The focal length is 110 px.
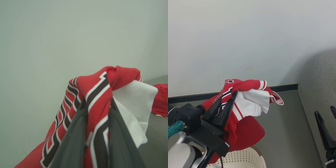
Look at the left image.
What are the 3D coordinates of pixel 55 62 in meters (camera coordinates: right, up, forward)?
(-0.114, 0.087, 0.479)

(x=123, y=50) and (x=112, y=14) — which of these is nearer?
(x=112, y=14)

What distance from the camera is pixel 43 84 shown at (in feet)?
1.580

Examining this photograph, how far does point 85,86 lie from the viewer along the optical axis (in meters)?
0.095

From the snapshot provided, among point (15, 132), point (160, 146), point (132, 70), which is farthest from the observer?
point (15, 132)

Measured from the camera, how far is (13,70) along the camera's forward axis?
410mm

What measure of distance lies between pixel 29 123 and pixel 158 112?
0.564 meters

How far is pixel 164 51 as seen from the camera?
37.36 inches

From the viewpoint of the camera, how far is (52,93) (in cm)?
51.8

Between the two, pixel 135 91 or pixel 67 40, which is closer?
pixel 135 91

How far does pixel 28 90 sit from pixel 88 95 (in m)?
0.431

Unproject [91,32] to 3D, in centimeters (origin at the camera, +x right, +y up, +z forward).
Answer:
(3.5, 23.6, 51.6)

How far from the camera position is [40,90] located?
48.4 centimetres

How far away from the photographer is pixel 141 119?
14.1 centimetres

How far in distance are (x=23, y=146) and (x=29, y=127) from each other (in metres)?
0.105

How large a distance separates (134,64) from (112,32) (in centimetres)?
30.9

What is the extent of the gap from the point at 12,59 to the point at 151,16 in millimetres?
813

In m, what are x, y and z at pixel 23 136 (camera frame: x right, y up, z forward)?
(-0.266, -0.232, 0.511)

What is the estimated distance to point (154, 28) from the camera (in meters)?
0.744

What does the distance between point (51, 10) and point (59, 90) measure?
313 millimetres

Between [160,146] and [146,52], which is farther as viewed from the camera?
[146,52]

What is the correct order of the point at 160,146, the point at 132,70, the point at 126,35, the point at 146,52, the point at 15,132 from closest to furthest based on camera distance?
the point at 132,70, the point at 160,146, the point at 15,132, the point at 126,35, the point at 146,52

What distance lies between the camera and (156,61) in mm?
920
